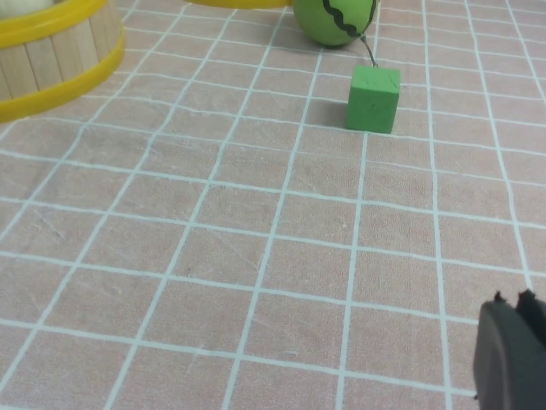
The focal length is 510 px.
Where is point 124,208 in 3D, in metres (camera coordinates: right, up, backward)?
(-0.088, -0.002, -0.314)

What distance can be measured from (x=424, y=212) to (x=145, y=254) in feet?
0.548

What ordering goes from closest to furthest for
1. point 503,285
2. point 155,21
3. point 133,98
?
point 503,285
point 133,98
point 155,21

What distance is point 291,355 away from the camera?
241 mm

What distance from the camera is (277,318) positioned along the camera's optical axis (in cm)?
25.6

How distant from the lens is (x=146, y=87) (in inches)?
16.40

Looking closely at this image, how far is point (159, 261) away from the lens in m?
0.284

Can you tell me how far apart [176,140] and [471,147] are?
8.30 inches

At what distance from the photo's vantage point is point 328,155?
1.169 ft

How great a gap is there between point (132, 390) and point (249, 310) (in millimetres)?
65

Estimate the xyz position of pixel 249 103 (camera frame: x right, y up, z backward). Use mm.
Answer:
(-18, 78, -403)

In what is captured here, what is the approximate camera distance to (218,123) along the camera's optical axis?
383mm

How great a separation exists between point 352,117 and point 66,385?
0.821 ft

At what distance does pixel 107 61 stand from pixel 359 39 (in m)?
0.227

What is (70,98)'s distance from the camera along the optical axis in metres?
0.401

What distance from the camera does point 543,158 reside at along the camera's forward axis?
1.170 feet

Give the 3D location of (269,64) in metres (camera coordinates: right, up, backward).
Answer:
(-0.002, 0.122, -0.451)

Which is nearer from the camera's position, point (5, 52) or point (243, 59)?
point (5, 52)

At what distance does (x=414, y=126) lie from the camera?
38.5 centimetres

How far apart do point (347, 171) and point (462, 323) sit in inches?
5.11

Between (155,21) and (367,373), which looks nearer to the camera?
(367,373)

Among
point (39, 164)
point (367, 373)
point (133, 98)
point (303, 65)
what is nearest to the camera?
point (367, 373)

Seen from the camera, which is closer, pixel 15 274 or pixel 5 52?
pixel 15 274
